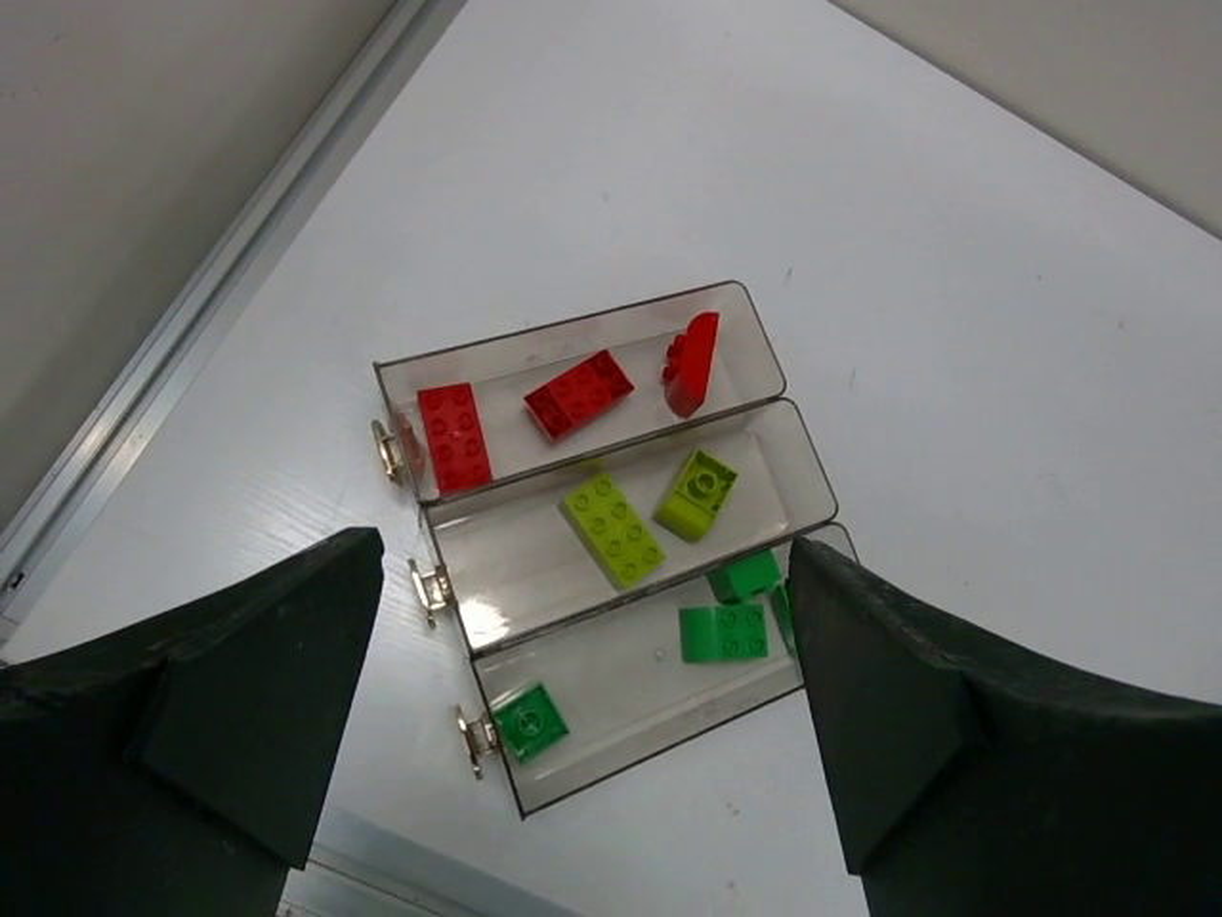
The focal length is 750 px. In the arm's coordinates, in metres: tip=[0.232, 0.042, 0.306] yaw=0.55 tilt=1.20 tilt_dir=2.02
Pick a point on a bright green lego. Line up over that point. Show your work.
Bright green lego: pixel (617, 539)
Going straight down, the gripper lands at: (466, 647)
Error right in the image ~ 0.080 m
Error up in the image ~ 0.061 m
Image right, in the arm's axes = (cos(yaw), sin(yaw)) = (cos(0.55), sin(0.55)) = (0.853, 0.523)
Image up, in the arm's axes = (-sin(yaw), cos(yaw)) = (-0.523, 0.853)
Move = error right * image right + error up * image up = 0.080 * (0.853, 0.523) + 0.061 * (-0.523, 0.853) = (0.036, 0.094) m
New position = tip + move = (0.232, 0.042) + (0.036, 0.094) = (0.268, 0.136) m
Length of the move = sqrt(0.036**2 + 0.094**2) = 0.101 m
Lined up to begin with (within 0.02 m)? 0.101 >= 0.02, so no
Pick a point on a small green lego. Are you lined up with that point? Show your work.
Small green lego: pixel (715, 631)
Going straight down, the gripper lands at: (466, 647)
Error right in the image ~ 0.140 m
Error up in the image ~ 0.012 m
Image right, in the arm's axes = (cos(yaw), sin(yaw)) = (cos(0.55), sin(0.55)) = (0.853, 0.523)
Image up, in the arm's axes = (-sin(yaw), cos(yaw)) = (-0.523, 0.853)
Move = error right * image right + error up * image up = 0.140 * (0.853, 0.523) + 0.012 * (-0.523, 0.853) = (0.113, 0.083) m
New position = tip + move = (0.232, 0.042) + (0.113, 0.083) = (0.345, 0.125) m
Length of the move = sqrt(0.113**2 + 0.083**2) = 0.140 m
Lined up (within 0.02 m)? 0.140 >= 0.02, so no
